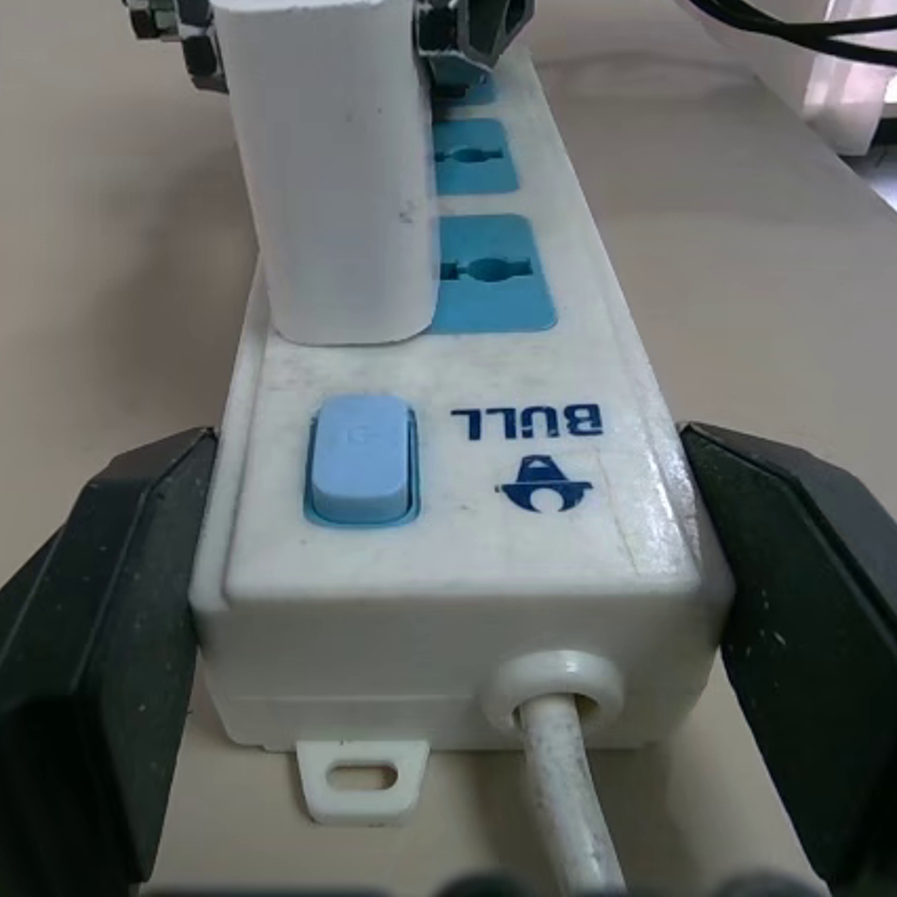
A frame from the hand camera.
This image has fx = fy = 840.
Operator: I'd like to know the width of the blue switch.
Robot: 0.5 inches
Operator: Guess how far the white charger is from the lens.
(a) 3.7 inches (b) 8.1 inches (c) 5.5 inches (d) 2.5 inches
Robot: a
